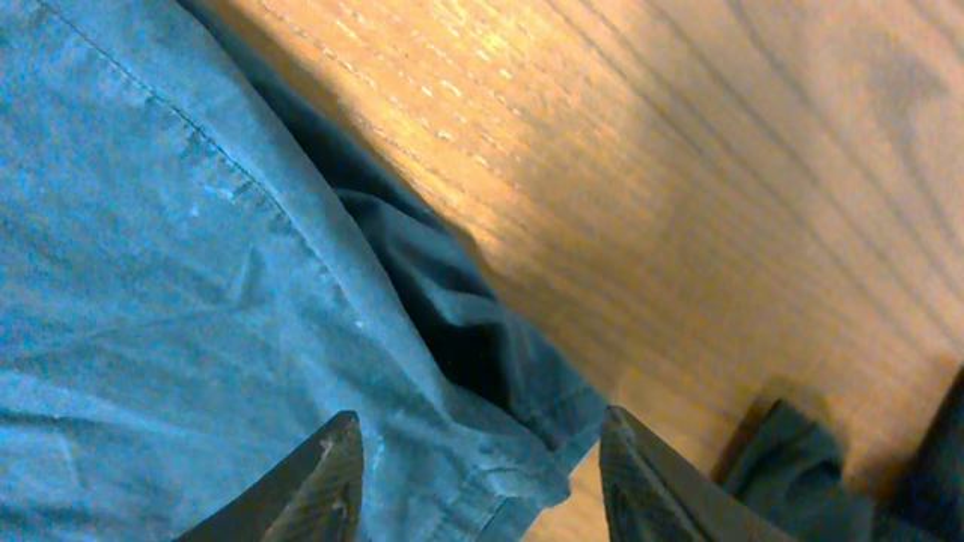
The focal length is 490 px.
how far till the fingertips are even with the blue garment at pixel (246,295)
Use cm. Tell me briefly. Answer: 6.7 centimeters more.
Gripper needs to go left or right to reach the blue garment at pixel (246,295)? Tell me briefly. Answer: The blue garment at pixel (246,295)? left.
